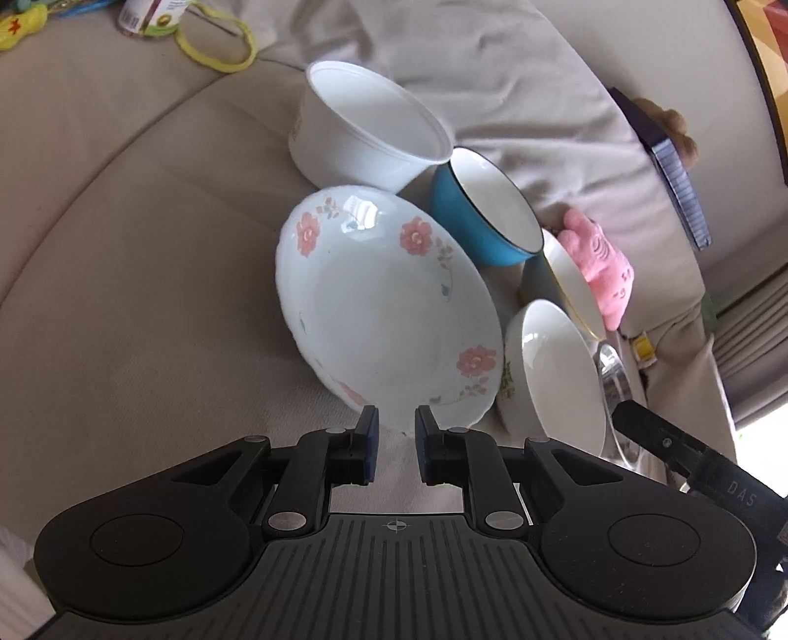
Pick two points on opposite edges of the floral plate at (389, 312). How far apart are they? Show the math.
Actual size ≈ 17.9 cm
Opposite edges: (304, 200), (473, 423)
Apparent size = sqrt((473 - 304)^2 + (423 - 200)^2) = 280 px
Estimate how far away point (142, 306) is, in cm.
17.3
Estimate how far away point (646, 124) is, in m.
0.489
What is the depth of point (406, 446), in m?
0.238
